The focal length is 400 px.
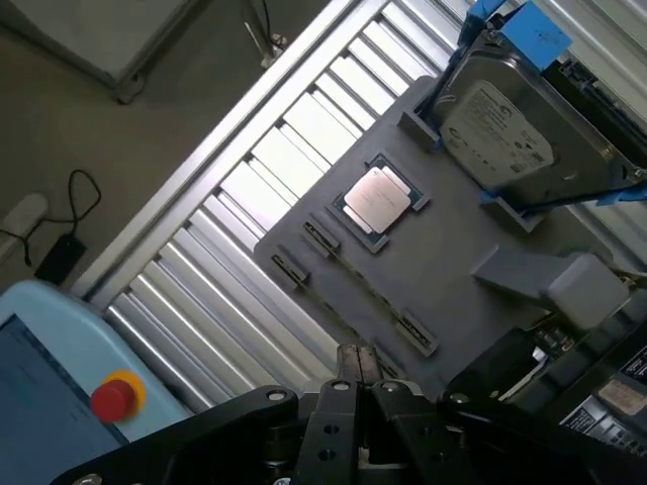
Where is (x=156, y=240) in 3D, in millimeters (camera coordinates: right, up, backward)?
(-150, 6, -357)

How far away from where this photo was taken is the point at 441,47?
1.082 ft

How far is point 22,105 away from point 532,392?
1571 millimetres

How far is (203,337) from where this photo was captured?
0.36 metres

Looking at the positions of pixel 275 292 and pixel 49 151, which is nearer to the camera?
pixel 275 292

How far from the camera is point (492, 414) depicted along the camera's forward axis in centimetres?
9.6

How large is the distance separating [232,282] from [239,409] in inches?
10.35

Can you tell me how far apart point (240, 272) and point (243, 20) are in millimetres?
1090

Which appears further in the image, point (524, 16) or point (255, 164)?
point (255, 164)

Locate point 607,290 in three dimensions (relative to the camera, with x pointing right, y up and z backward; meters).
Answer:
(0.133, -0.020, -0.185)

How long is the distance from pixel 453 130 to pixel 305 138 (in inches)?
4.88

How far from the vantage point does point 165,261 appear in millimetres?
361

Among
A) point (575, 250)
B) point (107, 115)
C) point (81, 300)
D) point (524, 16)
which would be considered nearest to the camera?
point (524, 16)

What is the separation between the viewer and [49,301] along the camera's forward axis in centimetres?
31.8

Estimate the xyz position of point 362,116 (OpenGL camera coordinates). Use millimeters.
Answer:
(34, 111, -336)

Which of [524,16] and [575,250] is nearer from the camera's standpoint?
[524,16]

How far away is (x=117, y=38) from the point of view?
3.436 feet

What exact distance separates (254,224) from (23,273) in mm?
1292

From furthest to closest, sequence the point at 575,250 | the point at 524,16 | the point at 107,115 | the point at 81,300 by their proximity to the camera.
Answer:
1. the point at 107,115
2. the point at 81,300
3. the point at 575,250
4. the point at 524,16

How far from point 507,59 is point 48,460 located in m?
0.44

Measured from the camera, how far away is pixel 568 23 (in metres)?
0.32

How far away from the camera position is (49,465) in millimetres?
329

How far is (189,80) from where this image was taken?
3.919ft
